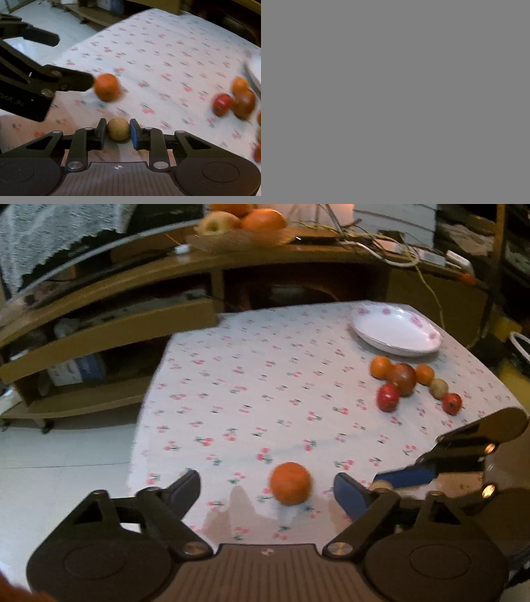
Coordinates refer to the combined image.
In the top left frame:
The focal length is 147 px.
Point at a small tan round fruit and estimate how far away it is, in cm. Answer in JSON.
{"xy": [118, 129], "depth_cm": 13.2}
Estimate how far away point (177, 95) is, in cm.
20.1
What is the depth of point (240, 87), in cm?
17.5
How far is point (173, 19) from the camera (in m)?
0.370
